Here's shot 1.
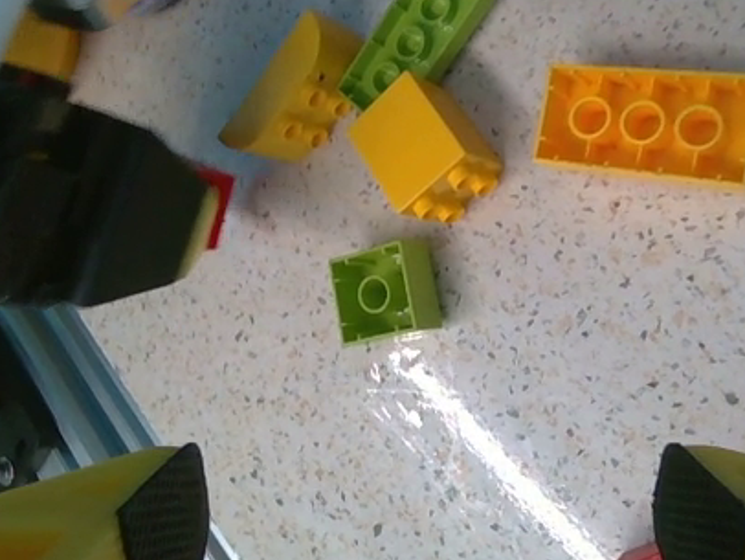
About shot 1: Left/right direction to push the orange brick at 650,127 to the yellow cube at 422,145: left.
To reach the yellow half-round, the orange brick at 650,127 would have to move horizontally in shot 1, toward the left.
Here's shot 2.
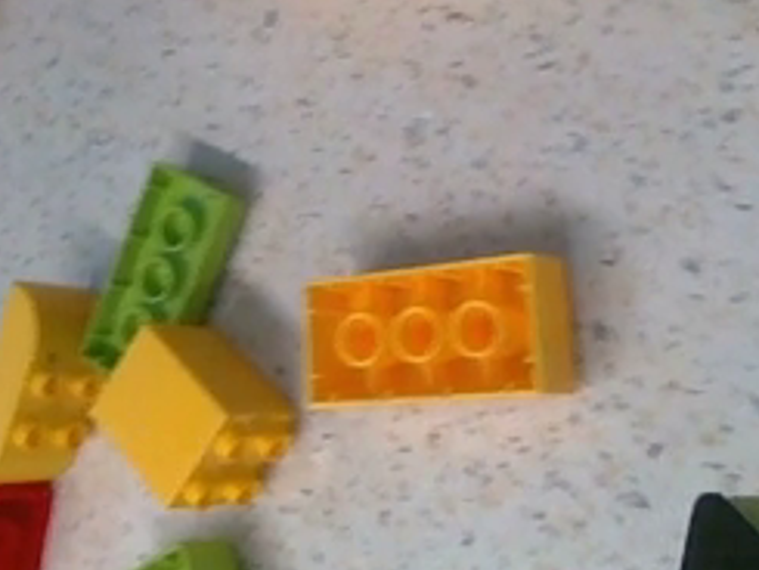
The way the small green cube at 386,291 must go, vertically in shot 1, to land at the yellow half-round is up.
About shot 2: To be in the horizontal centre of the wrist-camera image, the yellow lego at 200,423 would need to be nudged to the right.
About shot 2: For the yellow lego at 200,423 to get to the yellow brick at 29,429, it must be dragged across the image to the left.
